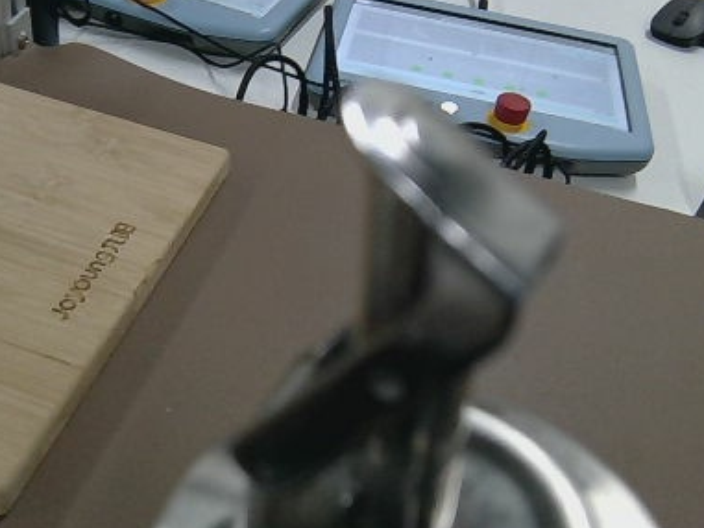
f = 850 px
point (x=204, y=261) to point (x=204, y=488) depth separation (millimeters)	213
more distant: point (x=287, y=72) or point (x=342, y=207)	point (x=287, y=72)
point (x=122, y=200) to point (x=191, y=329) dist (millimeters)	82
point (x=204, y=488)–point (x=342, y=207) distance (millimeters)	281
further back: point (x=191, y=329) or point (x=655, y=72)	point (x=655, y=72)
